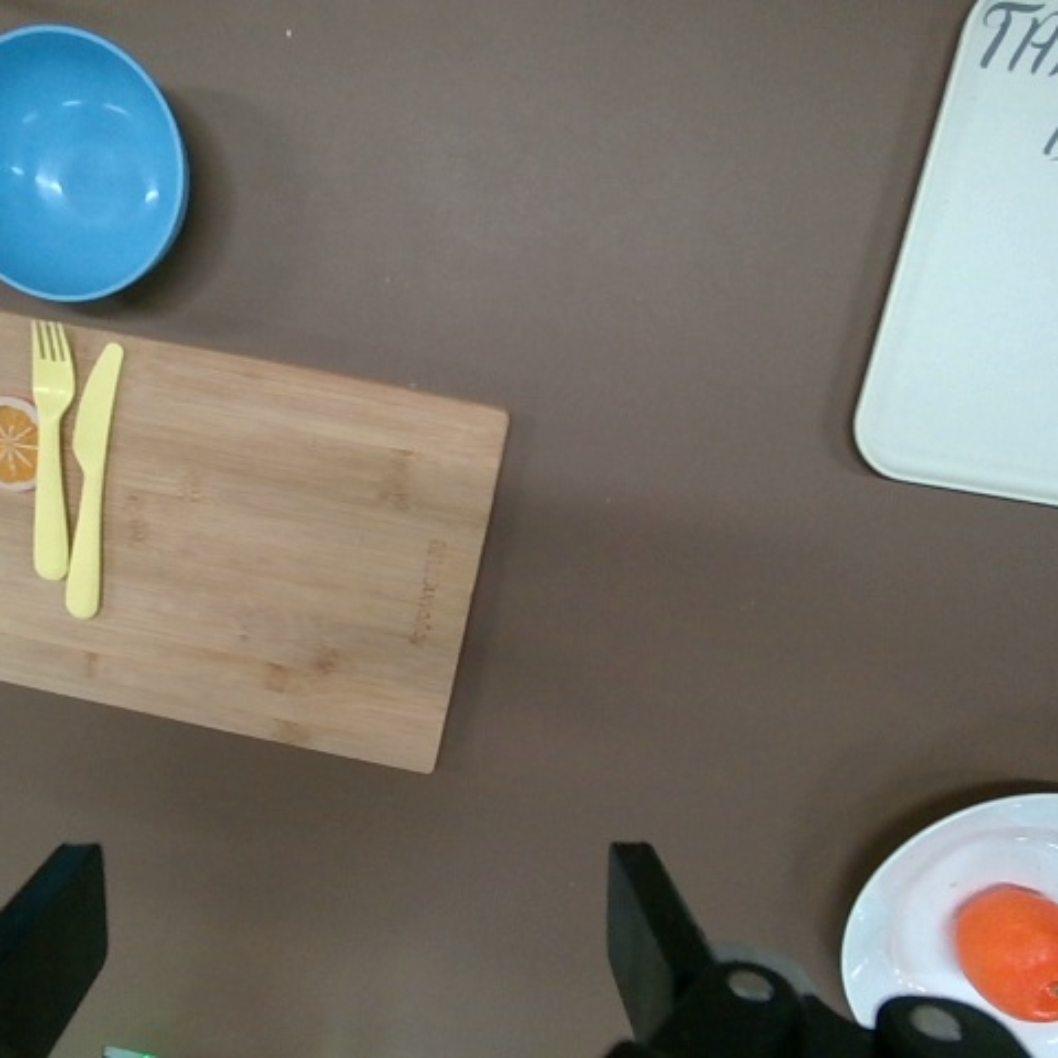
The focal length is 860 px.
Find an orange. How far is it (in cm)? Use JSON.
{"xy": [1, 435], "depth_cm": 52.2}
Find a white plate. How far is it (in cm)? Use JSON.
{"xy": [1045, 843], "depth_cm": 53.5}
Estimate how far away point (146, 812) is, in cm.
59.1
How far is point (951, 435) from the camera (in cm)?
48.7
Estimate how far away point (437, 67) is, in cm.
46.8
